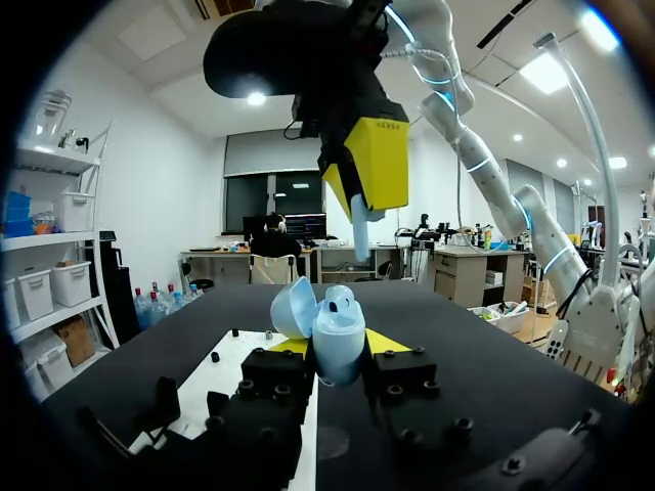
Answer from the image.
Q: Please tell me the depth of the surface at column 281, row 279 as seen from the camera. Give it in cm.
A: It's roughly 177.1cm from the lens.
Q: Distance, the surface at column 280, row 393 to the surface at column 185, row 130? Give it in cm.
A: roughly 321.5cm
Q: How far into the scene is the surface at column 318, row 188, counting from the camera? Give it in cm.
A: Its depth is about 299.7cm.
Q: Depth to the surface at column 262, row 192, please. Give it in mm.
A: Close to 3000mm.
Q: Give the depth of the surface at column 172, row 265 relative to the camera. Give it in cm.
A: Looks like 198.4cm.
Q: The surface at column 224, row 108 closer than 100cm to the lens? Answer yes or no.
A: no
